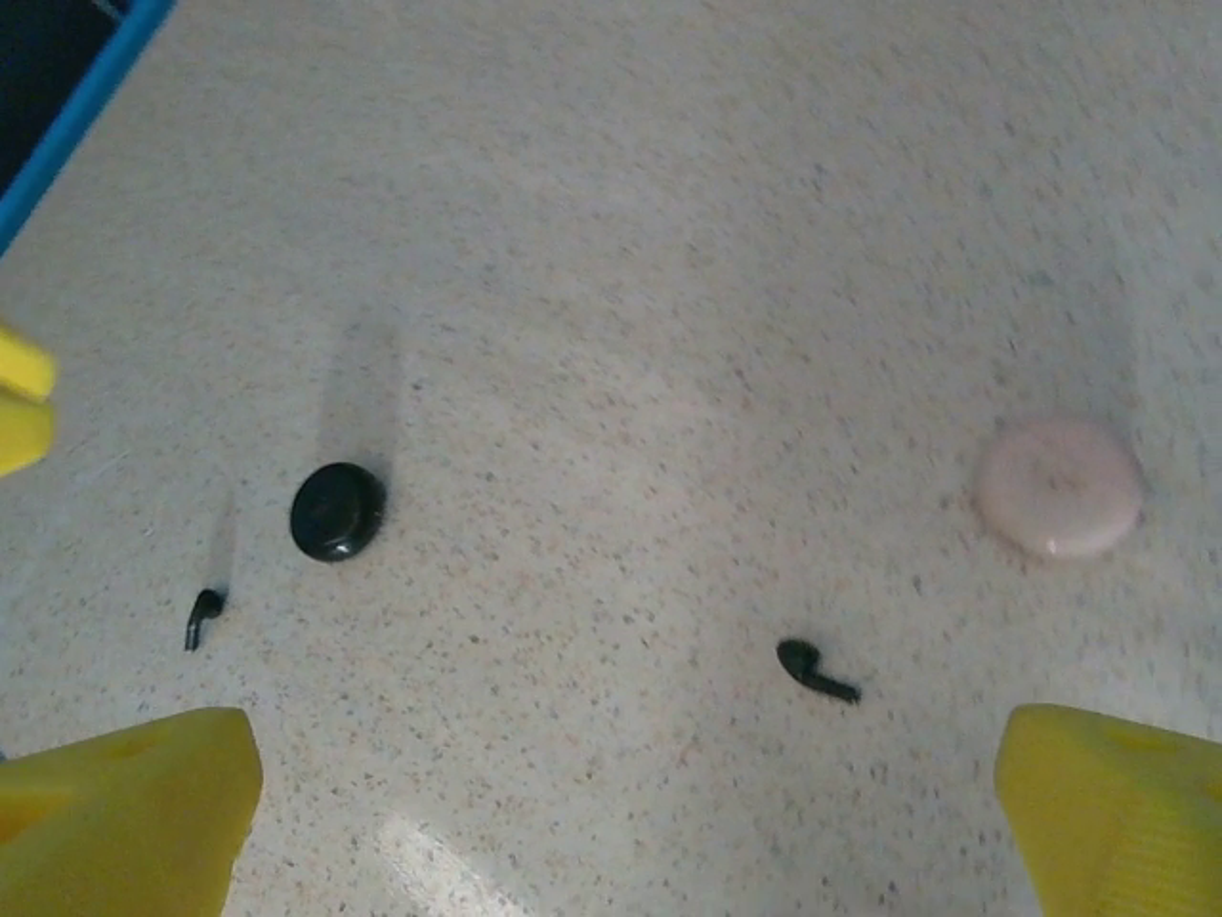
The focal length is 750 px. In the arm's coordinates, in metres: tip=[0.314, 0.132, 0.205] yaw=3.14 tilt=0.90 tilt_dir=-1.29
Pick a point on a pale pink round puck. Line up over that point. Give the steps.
Pale pink round puck: at (1058, 486)
Going straight down, the gripper lands at: (810, 764)
Error right in the image ≈ 0.092 m
Error up in the image ≈ 0.083 m
Image right, in the arm's axes = (cos(yaw), sin(yaw)) = (cos(3.14), sin(3.14)) = (-1.000, 0.002)
Image up, in the arm's axes = (-sin(yaw), cos(yaw)) = (-0.002, -1.000)
Move = error right · image right + error up · image up = 0.092 · (-1.000, 0.002) + 0.083 · (-0.002, -1.000) = (-0.092, -0.083) m
Target = tip + move = (0.314, 0.132) + (-0.092, -0.083) = (0.222, 0.049) m
Distance to move = √((-0.092)² + (-0.083)²) = 0.124 m
Lined up before the move (within 0.02 m)? 0.124 ≥ 0.02, so no
